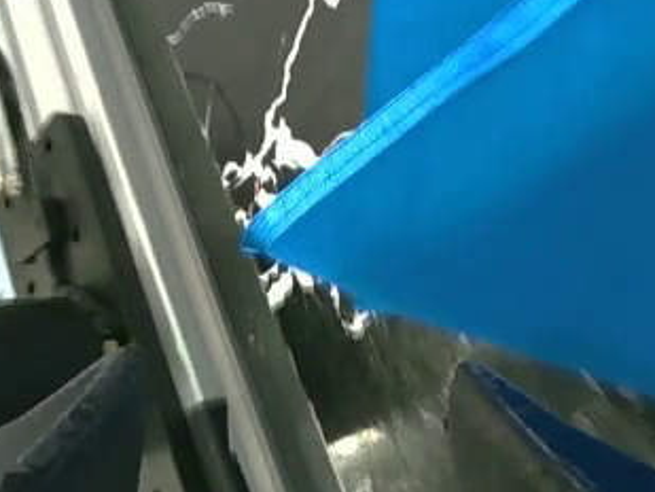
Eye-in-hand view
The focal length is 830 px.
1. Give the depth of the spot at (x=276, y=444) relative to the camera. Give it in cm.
24.3
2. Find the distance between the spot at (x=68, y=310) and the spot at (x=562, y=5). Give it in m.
0.184
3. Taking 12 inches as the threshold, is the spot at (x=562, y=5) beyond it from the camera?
no
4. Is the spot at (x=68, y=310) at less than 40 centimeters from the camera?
yes
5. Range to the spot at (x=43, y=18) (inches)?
13.2
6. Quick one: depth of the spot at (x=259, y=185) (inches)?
9.8
